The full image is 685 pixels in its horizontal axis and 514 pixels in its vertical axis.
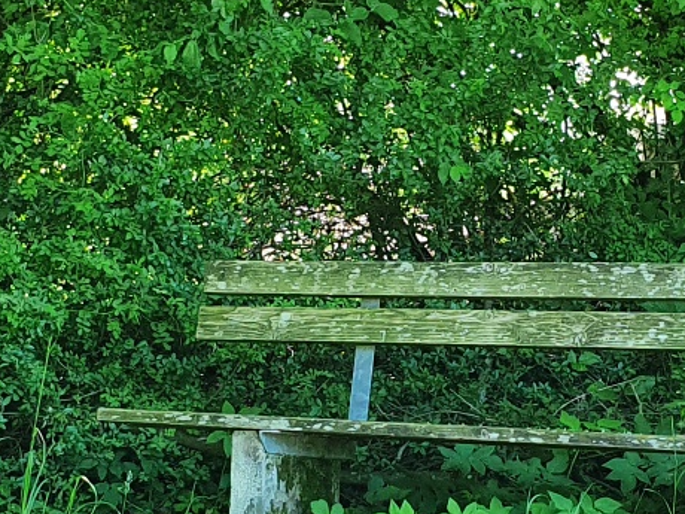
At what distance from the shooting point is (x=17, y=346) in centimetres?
520

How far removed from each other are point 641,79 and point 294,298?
56.7 inches

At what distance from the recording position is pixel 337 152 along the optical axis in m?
5.50

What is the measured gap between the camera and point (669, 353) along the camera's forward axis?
224 inches

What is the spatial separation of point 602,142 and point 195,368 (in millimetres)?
1549

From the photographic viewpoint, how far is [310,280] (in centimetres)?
512

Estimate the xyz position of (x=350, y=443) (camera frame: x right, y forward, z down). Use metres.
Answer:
(0.03, 5.03, 0.54)

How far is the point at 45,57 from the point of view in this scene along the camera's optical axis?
5.27m

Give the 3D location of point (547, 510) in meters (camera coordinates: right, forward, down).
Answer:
(0.54, 4.53, 0.66)

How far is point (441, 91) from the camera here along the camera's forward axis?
18.1 feet

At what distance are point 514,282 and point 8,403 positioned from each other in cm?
162

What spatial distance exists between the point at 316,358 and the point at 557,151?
3.43 feet

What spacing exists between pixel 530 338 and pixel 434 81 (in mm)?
1138

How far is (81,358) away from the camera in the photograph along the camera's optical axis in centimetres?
537

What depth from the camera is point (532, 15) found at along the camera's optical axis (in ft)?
18.6

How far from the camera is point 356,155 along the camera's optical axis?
5.53 m

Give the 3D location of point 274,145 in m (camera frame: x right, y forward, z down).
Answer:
(-0.22, 5.65, -0.36)

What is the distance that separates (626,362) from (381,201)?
97cm
